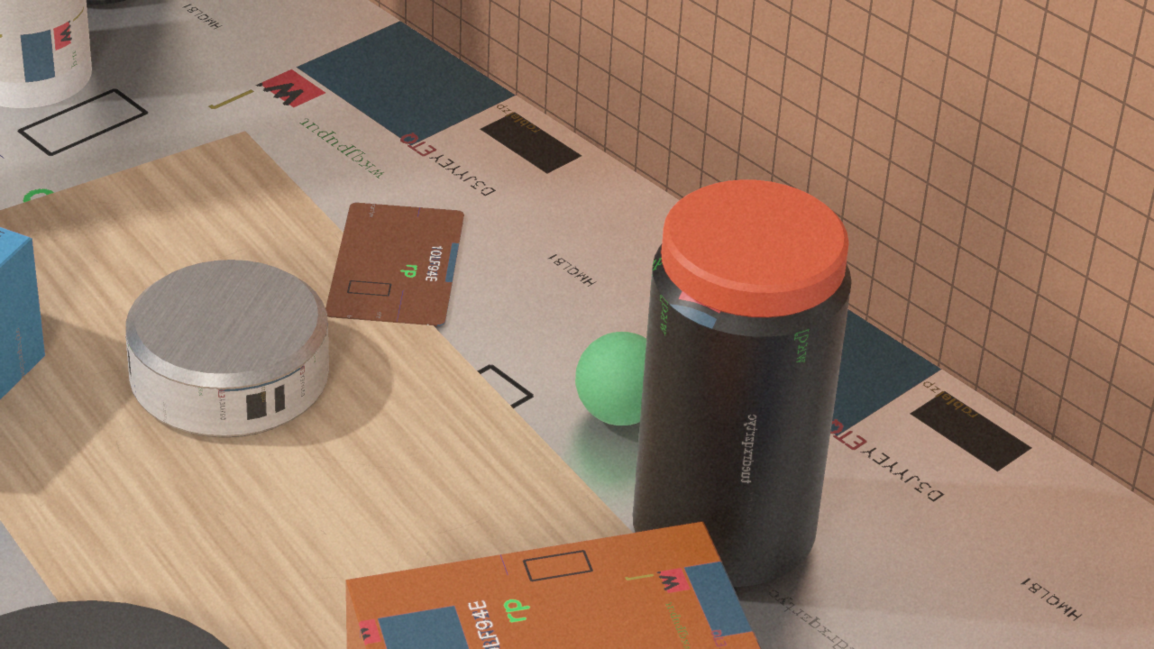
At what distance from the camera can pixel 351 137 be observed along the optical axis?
1.260 m

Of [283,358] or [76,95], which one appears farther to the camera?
[76,95]

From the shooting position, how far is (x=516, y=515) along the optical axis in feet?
3.460

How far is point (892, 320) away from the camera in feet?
5.038

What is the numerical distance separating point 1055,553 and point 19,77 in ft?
1.806

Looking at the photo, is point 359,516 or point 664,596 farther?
point 359,516

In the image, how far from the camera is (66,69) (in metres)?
1.265

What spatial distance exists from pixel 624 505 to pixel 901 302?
0.498m

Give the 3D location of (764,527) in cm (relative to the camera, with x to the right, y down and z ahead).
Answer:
(7.3, 7.9, 100.2)

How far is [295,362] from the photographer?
1073mm

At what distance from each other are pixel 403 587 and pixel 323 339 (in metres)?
0.193

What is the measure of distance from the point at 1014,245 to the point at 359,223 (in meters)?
0.414

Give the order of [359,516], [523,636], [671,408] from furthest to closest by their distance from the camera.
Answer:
[359,516] > [671,408] > [523,636]

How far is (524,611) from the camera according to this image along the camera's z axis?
915 millimetres

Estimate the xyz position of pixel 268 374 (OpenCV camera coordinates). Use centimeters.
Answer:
(-12.7, 2.1, 106.6)

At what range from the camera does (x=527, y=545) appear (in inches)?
40.98

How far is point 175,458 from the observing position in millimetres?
1072
